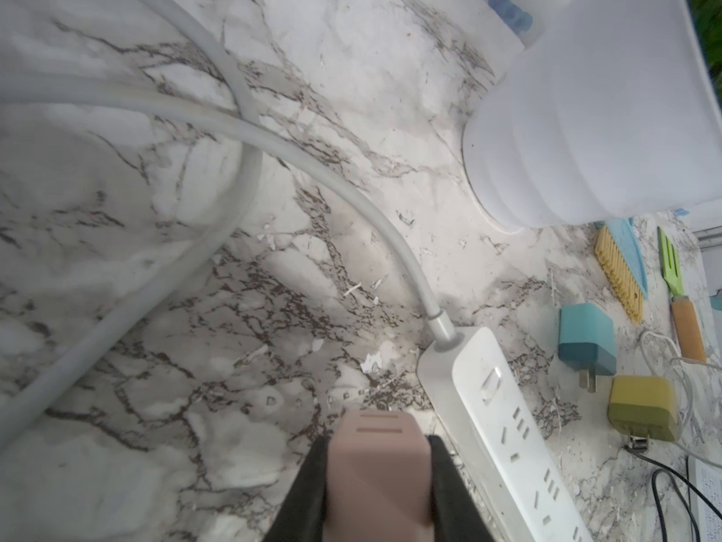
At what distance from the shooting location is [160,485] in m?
0.10

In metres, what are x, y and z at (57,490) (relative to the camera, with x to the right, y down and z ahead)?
(-0.087, 0.059, 0.089)

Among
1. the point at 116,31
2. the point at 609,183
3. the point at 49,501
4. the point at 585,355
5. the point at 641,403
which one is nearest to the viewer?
the point at 49,501

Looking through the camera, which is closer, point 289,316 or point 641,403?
point 289,316

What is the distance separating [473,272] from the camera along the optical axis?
0.20m

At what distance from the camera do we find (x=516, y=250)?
0.772 feet

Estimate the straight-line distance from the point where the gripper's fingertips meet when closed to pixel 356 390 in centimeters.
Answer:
4.9

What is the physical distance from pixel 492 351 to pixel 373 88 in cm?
15.8

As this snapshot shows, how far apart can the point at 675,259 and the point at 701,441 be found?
244 mm

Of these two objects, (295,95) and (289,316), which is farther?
(295,95)

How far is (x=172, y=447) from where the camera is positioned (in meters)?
0.10

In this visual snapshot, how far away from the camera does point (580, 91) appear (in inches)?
5.40

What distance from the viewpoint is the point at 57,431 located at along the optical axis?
0.09m

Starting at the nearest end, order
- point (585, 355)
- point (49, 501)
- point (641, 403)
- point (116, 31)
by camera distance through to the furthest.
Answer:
point (49, 501) → point (116, 31) → point (585, 355) → point (641, 403)

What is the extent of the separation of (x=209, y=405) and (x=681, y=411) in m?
0.54

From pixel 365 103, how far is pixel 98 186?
133 millimetres

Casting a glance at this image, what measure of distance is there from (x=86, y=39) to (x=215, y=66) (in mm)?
42

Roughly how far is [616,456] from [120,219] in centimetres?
39.3

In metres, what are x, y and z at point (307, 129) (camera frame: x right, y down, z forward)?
(-0.026, -0.066, 0.155)

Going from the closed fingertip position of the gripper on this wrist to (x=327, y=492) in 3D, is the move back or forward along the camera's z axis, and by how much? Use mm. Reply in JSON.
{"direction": "back", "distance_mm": 24}

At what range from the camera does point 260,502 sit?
0.376 ft

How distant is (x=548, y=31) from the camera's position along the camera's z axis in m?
0.16

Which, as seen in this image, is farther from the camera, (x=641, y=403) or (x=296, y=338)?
(x=641, y=403)

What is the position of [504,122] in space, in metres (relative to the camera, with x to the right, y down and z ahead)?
(0.085, -0.082, 0.178)

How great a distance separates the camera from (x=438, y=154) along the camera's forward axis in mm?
205

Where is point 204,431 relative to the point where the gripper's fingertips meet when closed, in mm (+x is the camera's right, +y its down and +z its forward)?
(-59, 2, 16)

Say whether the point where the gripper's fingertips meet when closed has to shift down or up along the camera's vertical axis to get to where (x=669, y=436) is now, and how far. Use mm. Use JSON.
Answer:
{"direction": "down", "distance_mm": 75}
